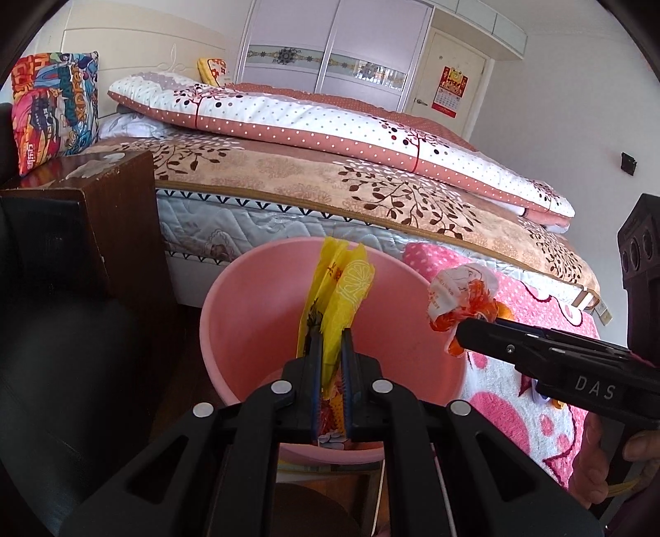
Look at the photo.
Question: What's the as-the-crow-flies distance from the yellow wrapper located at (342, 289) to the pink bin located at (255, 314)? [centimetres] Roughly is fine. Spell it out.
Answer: fifteen centimetres

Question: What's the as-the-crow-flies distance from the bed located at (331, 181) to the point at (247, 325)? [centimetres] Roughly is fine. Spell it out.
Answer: thirty-five centimetres

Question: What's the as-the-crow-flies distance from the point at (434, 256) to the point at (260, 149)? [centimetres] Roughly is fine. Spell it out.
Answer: forty-six centimetres

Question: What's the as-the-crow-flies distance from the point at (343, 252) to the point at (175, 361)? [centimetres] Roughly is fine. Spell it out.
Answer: sixty-nine centimetres

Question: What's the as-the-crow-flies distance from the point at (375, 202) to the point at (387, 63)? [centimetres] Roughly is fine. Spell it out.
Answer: two hundred forty-two centimetres

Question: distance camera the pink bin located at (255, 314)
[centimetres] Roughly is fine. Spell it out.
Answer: twenty-five centimetres

